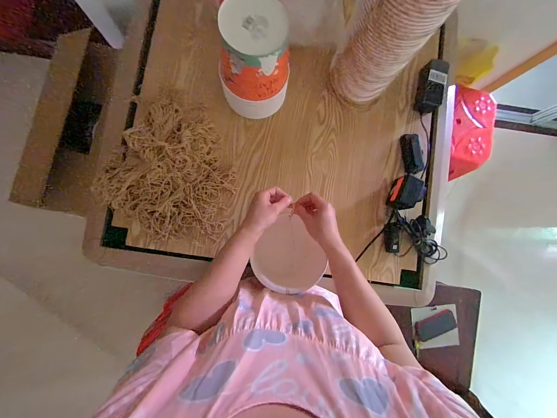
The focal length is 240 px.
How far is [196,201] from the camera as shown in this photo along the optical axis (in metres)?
0.60

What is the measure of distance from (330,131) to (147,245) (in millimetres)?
562

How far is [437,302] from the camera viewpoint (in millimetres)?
999

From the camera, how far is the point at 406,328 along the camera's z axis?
3.230 ft

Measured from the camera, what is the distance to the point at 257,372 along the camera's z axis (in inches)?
10.71

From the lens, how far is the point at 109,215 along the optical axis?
596mm

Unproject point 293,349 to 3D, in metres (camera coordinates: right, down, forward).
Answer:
(0.018, 0.178, 0.310)

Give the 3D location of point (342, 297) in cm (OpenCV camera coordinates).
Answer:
(11.7, 16.3, 44.9)

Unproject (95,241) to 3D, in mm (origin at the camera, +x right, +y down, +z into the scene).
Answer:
(-440, 77, 588)

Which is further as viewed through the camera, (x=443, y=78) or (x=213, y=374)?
(x=443, y=78)

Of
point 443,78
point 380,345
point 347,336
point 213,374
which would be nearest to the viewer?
point 213,374

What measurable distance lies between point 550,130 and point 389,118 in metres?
1.66

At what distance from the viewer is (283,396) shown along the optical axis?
25.1 centimetres

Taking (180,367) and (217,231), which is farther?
(217,231)

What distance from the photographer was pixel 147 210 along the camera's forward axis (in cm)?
57.9

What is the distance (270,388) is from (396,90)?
0.77 metres

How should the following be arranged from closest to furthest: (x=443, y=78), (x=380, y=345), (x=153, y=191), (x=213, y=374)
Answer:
(x=213, y=374)
(x=380, y=345)
(x=153, y=191)
(x=443, y=78)

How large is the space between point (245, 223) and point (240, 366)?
0.23 meters

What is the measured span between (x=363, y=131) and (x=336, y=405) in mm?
641

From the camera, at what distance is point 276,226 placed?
61.0 cm

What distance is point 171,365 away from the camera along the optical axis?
284 millimetres

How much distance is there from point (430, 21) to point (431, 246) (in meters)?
0.51
